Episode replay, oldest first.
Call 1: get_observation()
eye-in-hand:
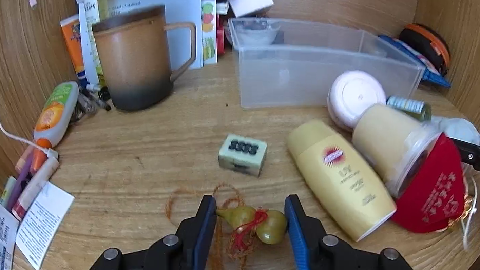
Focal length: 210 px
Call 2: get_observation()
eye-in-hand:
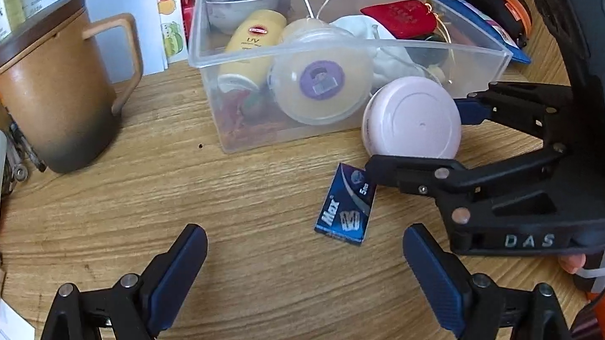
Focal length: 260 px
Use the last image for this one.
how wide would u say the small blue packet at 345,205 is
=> 27 millimetres
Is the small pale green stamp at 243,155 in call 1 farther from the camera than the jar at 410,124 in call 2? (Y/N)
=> Y
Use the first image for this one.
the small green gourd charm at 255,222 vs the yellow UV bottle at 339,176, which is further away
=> The yellow UV bottle
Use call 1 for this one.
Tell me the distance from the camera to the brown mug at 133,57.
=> 175 millimetres
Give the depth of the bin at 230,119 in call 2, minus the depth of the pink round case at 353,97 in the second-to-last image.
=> -39 millimetres
